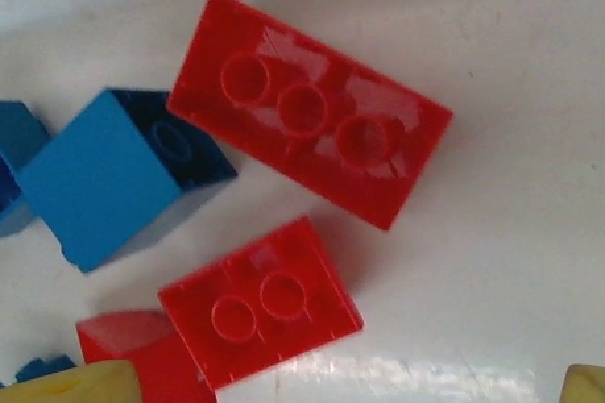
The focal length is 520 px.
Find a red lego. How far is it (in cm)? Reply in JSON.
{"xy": [348, 132], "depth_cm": 12.0}
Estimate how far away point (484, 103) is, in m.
0.132
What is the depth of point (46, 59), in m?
0.160
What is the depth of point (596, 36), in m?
0.123
